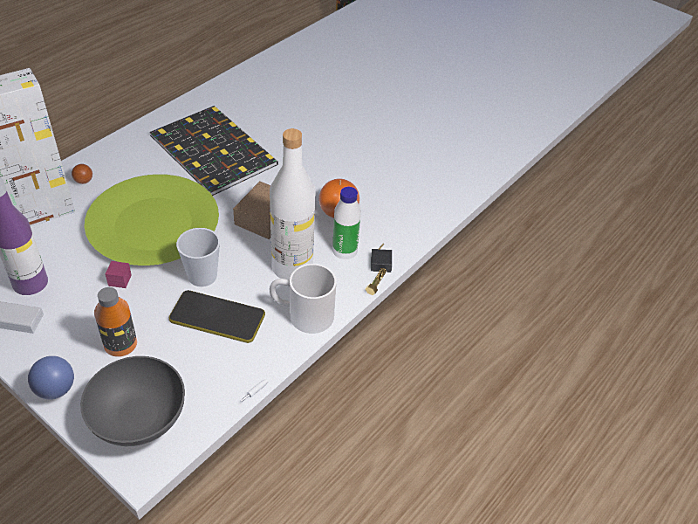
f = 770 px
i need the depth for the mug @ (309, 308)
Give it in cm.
It's roughly 127 cm from the lens.

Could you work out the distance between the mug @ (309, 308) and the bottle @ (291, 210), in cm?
Looks like 16 cm.

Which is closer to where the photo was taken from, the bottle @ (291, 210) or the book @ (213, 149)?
I'd say the bottle.

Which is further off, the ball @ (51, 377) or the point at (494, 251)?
The point at (494, 251) is more distant.

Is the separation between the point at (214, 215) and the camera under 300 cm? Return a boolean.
true

